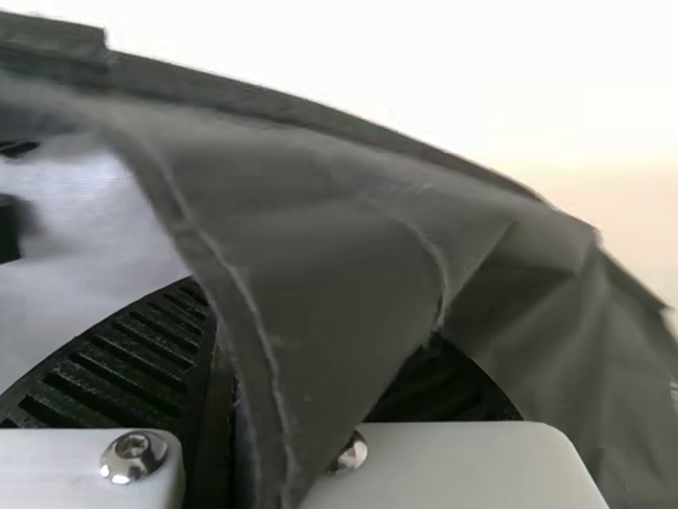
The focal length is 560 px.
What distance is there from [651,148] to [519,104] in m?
0.13

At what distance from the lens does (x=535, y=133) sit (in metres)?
0.59

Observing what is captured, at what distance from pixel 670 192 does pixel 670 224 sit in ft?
0.12

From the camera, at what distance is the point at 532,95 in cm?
54.6

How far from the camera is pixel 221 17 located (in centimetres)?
49.9

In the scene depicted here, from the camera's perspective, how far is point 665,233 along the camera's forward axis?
1.636 feet

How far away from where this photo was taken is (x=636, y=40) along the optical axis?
0.45 m

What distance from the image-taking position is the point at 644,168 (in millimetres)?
544

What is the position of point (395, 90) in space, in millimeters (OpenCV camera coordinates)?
(56, -165, 559)

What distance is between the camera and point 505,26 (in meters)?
0.49

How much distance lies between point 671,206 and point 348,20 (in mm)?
334

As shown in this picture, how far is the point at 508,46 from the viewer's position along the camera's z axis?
19.88 inches

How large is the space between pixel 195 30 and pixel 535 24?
30.4 centimetres

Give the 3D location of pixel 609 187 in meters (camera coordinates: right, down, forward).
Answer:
(0.262, -0.065, 0.552)

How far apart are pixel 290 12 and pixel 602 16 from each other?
0.846ft

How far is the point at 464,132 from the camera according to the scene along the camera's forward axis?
2.018 feet

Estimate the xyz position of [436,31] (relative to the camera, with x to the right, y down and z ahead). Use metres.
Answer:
(0.087, -0.200, 0.501)

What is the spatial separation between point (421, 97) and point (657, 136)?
221mm
